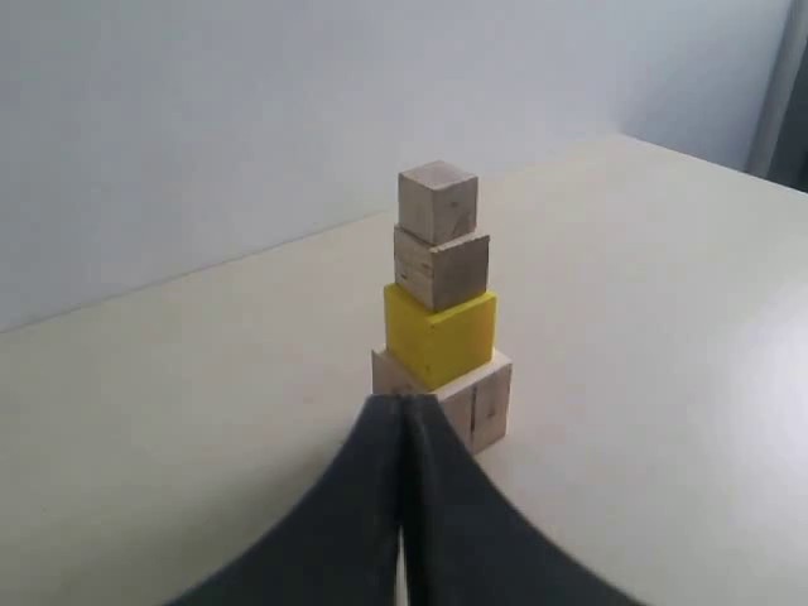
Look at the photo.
To fit around the small wood cube at <436, 192>, the fingers should spread 5 cm.
The distance of the yellow cube at <438, 346> from the small wood cube at <436, 192> is about 11 cm.
